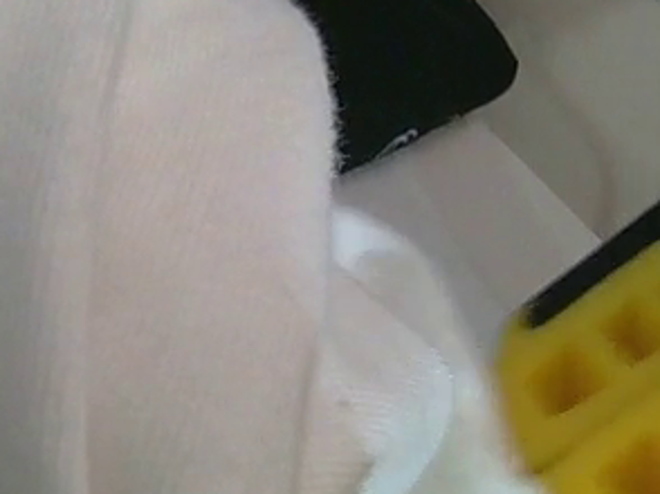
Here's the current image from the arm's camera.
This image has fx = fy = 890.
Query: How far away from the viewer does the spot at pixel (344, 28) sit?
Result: 0.541 meters.
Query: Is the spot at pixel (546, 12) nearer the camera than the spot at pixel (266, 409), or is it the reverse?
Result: The spot at pixel (266, 409).
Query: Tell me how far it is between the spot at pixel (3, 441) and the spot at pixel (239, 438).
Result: 0.017 meters.
